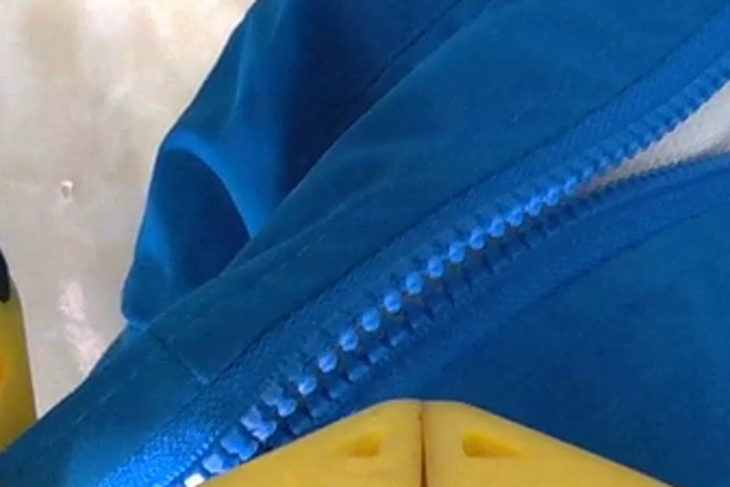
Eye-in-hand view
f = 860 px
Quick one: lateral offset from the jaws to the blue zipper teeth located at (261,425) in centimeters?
1.9 cm left.
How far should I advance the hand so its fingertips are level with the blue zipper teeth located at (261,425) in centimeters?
The blue zipper teeth located at (261,425) is 0.9 cm ahead.
